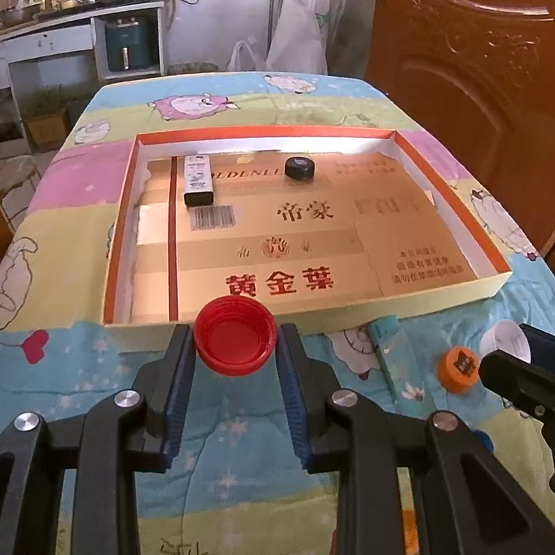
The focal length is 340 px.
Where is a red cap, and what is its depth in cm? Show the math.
Pixel: (235, 332)
Edge pixels: (234, 295), (234, 376)
Size in pixels = 376 - 295 = 81 px
Physical size: about 3.1 cm
Distance from the camera = focal length * physical size / size in pixels = 340 * 3.1 / 81 = 13.0 cm
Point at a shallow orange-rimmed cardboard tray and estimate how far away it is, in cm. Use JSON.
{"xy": [370, 240], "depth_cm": 26.6}
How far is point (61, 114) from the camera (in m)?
1.55
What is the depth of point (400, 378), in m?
0.18
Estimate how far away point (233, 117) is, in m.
0.44
